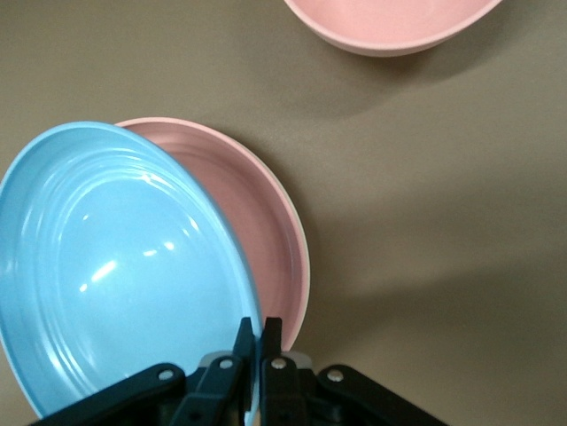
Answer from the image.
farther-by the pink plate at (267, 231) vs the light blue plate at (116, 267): 5.7 cm
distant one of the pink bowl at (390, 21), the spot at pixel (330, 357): the spot at pixel (330, 357)
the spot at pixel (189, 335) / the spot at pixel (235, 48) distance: 19.1 cm
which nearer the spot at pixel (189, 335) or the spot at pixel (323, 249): the spot at pixel (189, 335)
